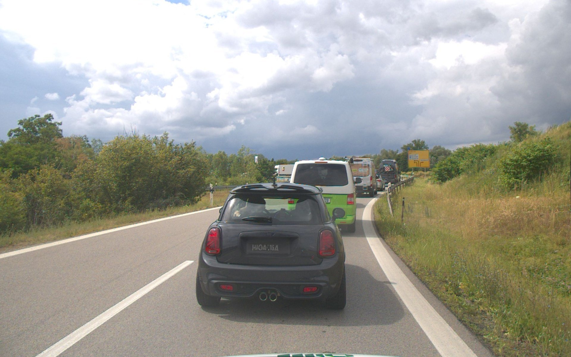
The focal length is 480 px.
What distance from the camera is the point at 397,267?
8.18 m

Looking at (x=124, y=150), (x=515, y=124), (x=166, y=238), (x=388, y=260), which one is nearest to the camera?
(x=388, y=260)

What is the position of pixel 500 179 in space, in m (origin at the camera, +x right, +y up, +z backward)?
(11.30, -0.21, -25.81)

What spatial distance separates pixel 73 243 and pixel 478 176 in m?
28.0

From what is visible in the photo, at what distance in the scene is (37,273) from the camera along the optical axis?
7.57m

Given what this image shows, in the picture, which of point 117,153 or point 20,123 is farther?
point 20,123

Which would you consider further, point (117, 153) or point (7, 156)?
point (7, 156)

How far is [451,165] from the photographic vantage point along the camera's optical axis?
225 ft

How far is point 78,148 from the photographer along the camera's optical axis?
231 feet

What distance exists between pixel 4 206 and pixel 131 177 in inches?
389

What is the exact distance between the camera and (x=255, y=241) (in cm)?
532

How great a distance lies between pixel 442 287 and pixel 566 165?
1919cm

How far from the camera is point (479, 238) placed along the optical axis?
13194mm

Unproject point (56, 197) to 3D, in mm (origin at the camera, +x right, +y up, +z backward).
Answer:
(-11079, -1012, -22757)

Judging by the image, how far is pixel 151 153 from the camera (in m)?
27.7

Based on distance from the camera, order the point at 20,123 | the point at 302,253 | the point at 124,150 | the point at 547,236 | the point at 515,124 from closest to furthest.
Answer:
the point at 302,253 < the point at 547,236 < the point at 124,150 < the point at 20,123 < the point at 515,124

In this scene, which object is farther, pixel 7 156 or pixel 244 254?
pixel 7 156

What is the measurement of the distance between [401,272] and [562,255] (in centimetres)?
381

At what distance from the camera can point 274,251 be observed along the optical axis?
5.43 m

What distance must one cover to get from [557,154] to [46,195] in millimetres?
24719

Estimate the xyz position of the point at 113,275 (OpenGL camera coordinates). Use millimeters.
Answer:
(-2724, -1461, -7394)

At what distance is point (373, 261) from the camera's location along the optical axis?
8.68 meters

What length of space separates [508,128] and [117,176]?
65.7 meters
